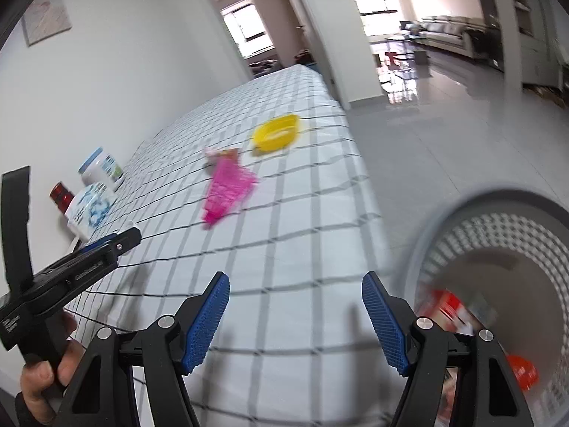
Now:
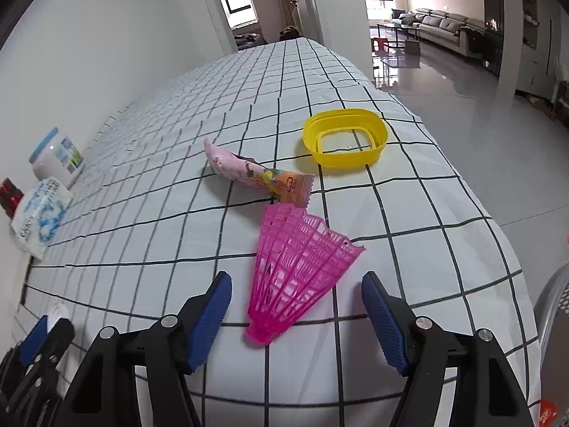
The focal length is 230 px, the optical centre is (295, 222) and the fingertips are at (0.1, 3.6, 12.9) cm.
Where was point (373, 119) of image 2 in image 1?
[297, 119]
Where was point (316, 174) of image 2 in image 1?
[260, 155]
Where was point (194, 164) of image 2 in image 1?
[201, 162]
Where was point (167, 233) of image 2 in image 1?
[181, 196]
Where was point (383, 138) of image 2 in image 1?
[301, 128]
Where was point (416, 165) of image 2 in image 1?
[318, 139]
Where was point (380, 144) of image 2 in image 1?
[299, 131]
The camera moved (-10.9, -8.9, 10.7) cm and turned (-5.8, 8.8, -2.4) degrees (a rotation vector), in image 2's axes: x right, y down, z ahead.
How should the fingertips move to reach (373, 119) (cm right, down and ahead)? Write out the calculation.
In image 1: (297, 119)
Lens distortion: too large to triangulate
Depth by eye ≈ 18.5 cm
Right of the camera ≈ 7.1 cm
Down from the camera ≈ -9.4 cm
From the fingertips = (right, down, depth) − fingertips = (7.1, -9.4, 18.5) − (0.1, 3.6, 12.9) = (7.0, -13.0, 5.6) cm
Would the fingertips close on that exact spot? no
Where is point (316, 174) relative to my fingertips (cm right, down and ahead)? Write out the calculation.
In image 1: (260, 155)
Lens distortion: small
Corrected for the turn = (260, 155) rotated by (5.8, -8.8, 2.4) degrees = (224, 124)
Parallax in x = 224 − 316 = -92 px
Pixels from centre = 224 − 295 = -71 px
Depth = (focal length × move right − pixels from centre × move ahead) ÷ parallax = (230 × (-10.9) − (-71) × 10.7) ÷ (-92) = (-2507 − (-759.7)) ÷ (-92) = -1747.3 ÷ (-92) = 19.0 cm
Right of the camera = (x − centre x) × depth ÷ focal length = (316 − 295) × 19.0 ÷ 230 = 1.7 cm
Down from the camera = (y − centre y) × depth ÷ focal length = (174 − 222) × 19.0 ÷ 230 = -4.0 cm
From the fingertips = (right, down, depth) − fingertips = (1.7, -4.0, 19.0) − (0.1, 3.6, 12.9) = (1.6, -7.6, 6.1) cm
Would the fingertips close on that exact spot? no
